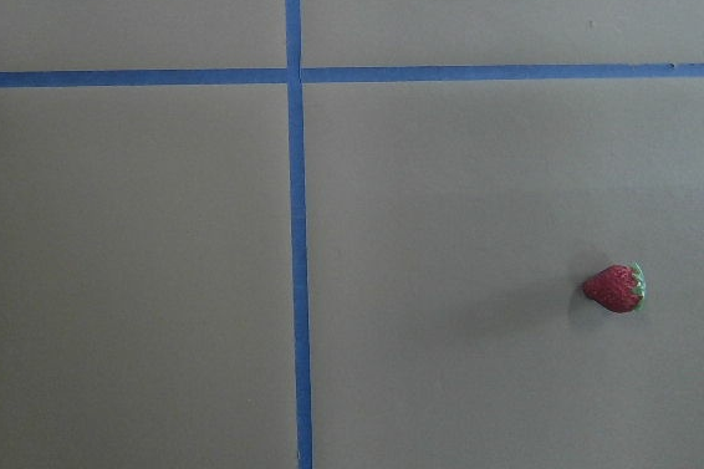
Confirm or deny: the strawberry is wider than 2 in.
no
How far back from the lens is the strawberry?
Close to 14.8 in.
